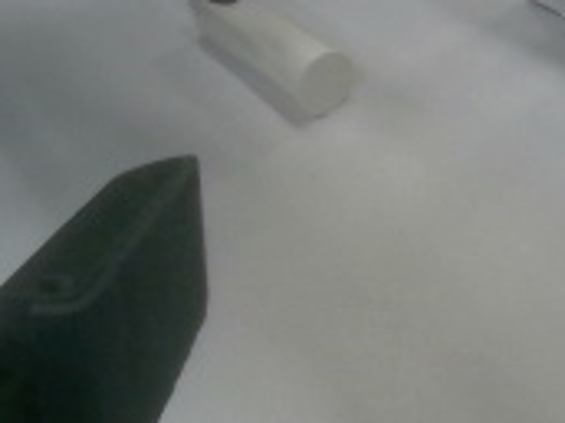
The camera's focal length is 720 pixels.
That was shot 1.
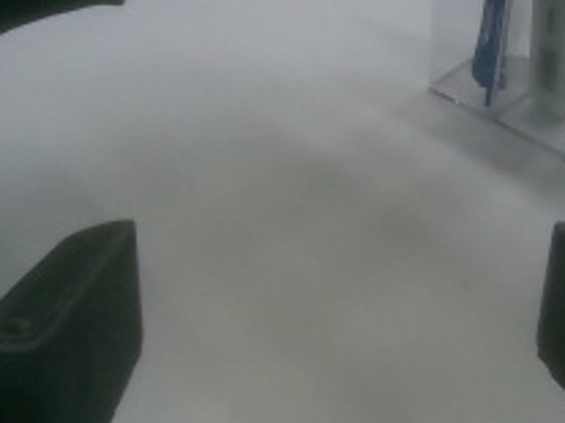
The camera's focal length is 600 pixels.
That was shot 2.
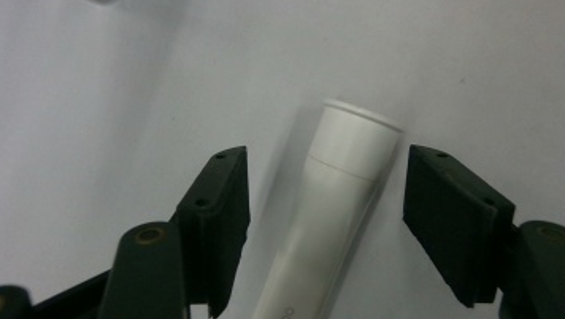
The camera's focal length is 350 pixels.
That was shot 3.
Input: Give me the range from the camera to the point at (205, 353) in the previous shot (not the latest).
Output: 21.5 cm
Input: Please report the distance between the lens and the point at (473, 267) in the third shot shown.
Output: 6.9 cm
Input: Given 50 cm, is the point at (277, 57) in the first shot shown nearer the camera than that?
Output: yep
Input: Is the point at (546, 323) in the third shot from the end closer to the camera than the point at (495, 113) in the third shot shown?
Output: nope
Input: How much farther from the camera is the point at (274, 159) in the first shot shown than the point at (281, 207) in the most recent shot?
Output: 14.2 cm
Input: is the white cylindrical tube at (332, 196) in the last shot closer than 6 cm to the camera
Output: nope
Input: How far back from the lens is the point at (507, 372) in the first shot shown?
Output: 19.3 cm
